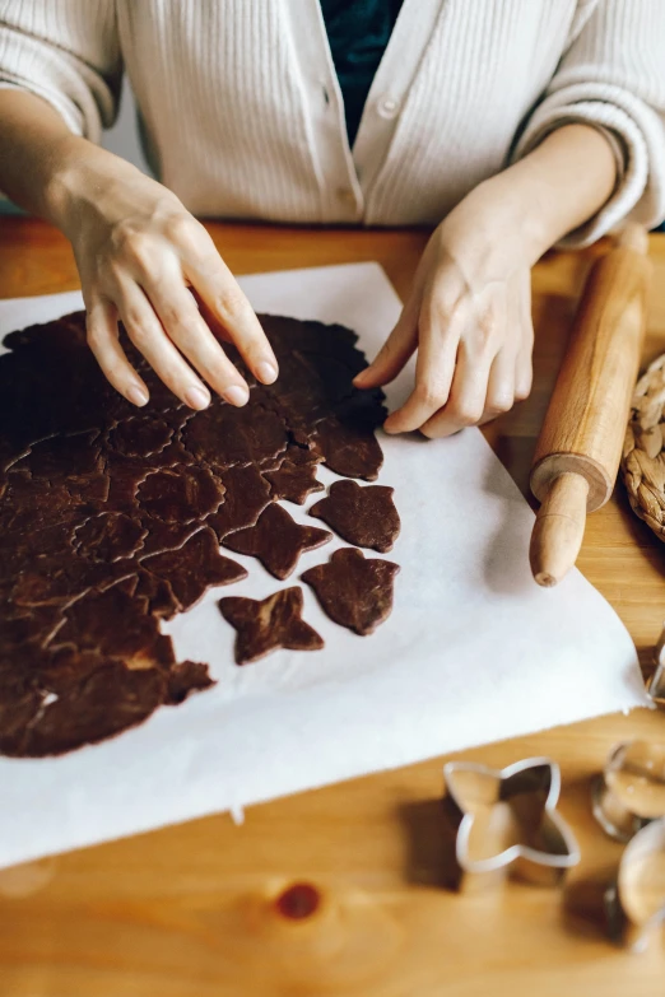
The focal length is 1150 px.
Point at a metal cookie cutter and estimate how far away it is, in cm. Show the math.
Pixel: (507, 823)
Endpoints: (449, 762), (559, 880)
Size in the image = sqrt((559 - 449)^2 + (880 - 762)^2) = 161 px
True size: about 6.9 cm
Distance = focal length * true size / size in the image = 1150 * 6.9 / 161 = 49.3 cm
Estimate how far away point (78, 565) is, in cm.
59.0
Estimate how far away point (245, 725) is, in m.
0.532
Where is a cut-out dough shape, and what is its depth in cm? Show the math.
Pixel: (277, 541)
Endpoints: (224, 543), (331, 539)
Size in the image = sqrt((331 - 224)^2 + (543 - 539)^2) = 107 px
True size: about 5.7 cm
Distance = focal length * true size / size in the image = 1150 * 5.7 / 107 = 61.3 cm
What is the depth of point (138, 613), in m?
0.573
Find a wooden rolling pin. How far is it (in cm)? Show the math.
Pixel: (590, 406)
Endpoints: (544, 585), (636, 226)
Size in the image = sqrt((636 - 544)^2 + (585 - 226)^2) = 371 px
True size: about 20.3 cm
Distance = focal length * true size / size in the image = 1150 * 20.3 / 371 = 62.9 cm
